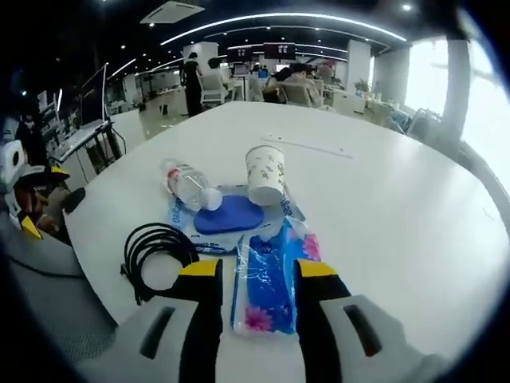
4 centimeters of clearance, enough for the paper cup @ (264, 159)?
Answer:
no
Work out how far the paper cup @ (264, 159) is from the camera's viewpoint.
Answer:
26.5 centimeters or so.
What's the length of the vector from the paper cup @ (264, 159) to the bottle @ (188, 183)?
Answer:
roughly 13.1 centimeters
